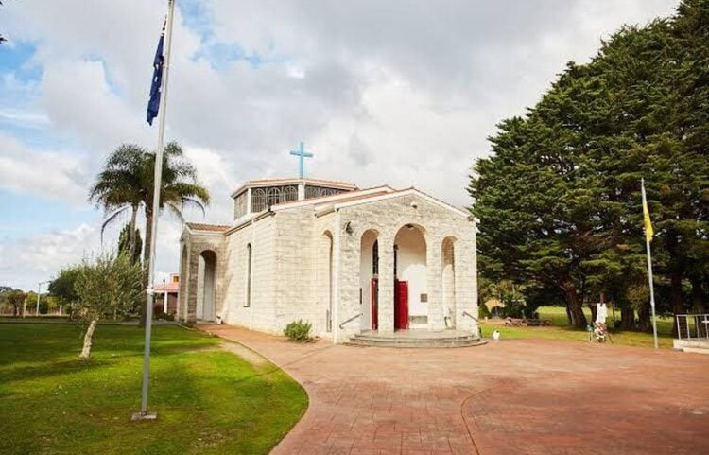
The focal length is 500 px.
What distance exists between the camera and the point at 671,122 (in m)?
26.9

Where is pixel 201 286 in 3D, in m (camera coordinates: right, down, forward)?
(-10.66, 4.09, 34.72)

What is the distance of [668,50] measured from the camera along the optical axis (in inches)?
1129

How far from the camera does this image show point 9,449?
6.50m

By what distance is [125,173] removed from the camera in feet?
94.2

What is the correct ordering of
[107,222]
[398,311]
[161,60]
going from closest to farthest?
[161,60], [398,311], [107,222]

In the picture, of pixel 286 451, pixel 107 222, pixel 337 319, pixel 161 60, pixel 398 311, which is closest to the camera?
pixel 286 451

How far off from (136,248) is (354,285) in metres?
25.0

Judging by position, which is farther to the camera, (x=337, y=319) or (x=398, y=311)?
(x=398, y=311)

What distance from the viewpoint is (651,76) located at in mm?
28656

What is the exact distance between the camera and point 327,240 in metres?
23.4

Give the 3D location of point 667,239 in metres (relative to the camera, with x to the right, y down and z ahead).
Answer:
(17.62, 0.69, 27.95)

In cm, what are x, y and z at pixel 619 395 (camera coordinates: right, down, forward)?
(575, 365, 1079)

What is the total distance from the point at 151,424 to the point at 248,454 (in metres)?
2.32

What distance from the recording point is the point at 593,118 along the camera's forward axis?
98.1 feet

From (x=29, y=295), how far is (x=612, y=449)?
51773mm

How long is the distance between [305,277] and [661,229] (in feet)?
63.8

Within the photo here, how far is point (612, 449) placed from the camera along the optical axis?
6898 millimetres

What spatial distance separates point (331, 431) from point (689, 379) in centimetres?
1058

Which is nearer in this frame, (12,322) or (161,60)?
(161,60)

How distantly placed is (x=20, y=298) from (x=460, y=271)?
127 ft

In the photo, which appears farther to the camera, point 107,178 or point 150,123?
point 107,178

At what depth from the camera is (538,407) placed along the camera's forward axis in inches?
376
